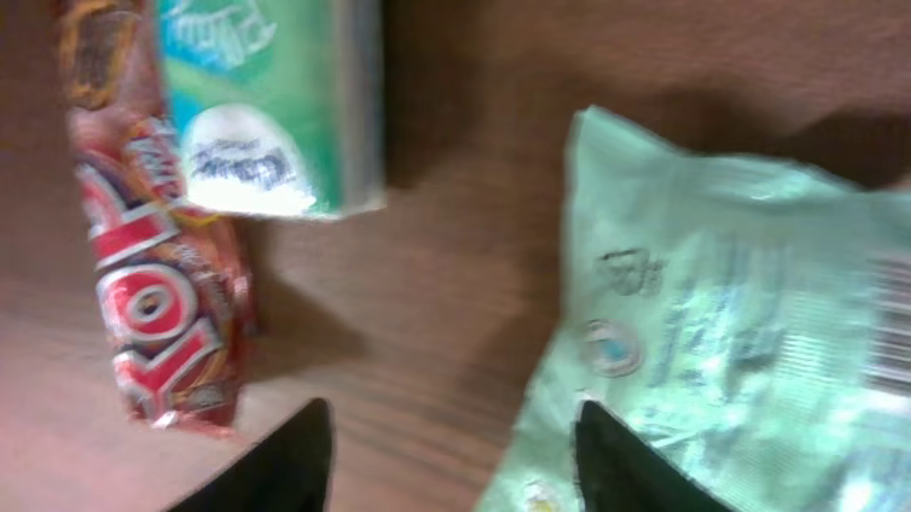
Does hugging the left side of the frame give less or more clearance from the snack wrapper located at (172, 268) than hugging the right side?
less

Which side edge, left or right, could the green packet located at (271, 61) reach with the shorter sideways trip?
left

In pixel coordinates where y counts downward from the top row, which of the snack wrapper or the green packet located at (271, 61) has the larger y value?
the snack wrapper

